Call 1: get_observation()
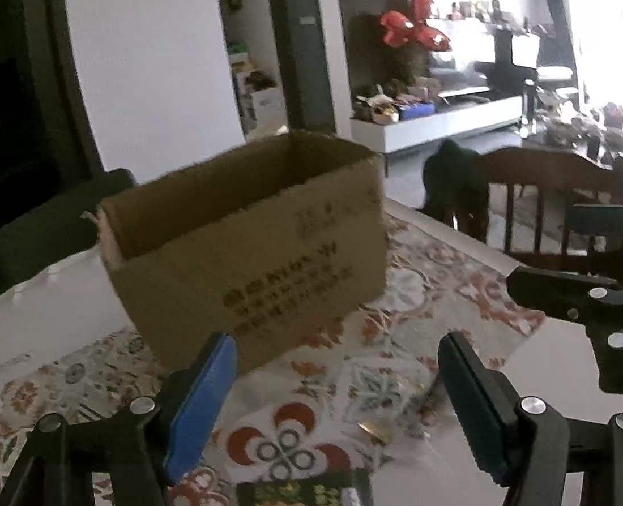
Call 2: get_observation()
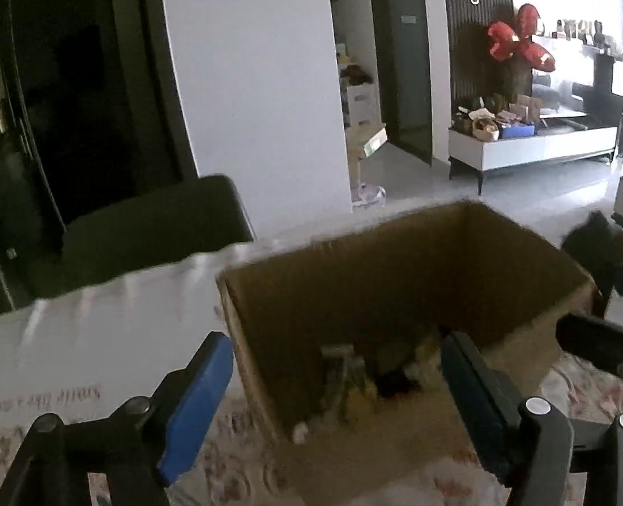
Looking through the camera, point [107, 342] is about 0.43 meters away.
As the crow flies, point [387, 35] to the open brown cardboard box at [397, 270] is 3.33 meters.
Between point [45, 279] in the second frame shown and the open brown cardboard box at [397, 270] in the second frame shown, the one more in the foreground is the open brown cardboard box at [397, 270] in the second frame shown.
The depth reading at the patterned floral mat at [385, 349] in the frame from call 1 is 0.30 meters.
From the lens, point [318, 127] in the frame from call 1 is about 3.20 meters away.
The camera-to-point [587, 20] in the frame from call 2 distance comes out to 1.96 meters.
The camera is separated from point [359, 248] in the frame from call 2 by 0.28 meters.
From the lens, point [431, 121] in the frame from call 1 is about 2.37 meters away.
